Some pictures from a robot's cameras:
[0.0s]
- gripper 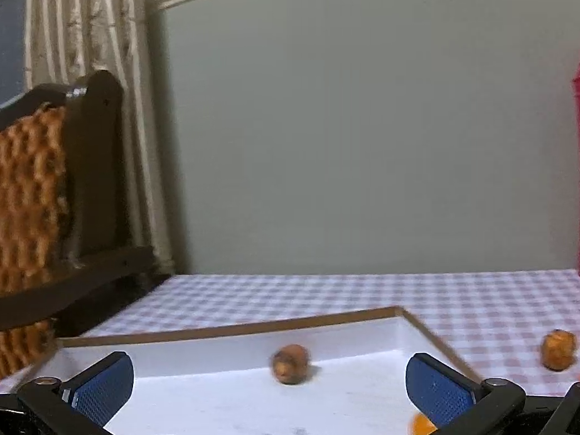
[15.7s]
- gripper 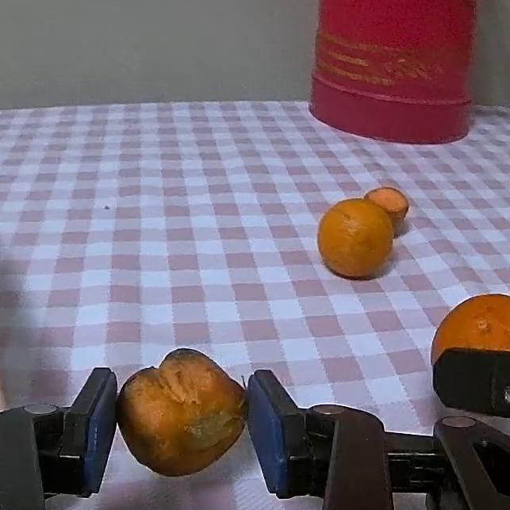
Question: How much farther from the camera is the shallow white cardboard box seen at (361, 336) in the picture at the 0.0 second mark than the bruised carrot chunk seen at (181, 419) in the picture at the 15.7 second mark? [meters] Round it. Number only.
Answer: 0.23

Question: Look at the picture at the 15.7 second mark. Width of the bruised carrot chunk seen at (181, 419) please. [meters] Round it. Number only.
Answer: 0.03

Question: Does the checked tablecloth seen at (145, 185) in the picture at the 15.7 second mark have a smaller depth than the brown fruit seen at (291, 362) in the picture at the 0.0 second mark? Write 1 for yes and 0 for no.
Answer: 0

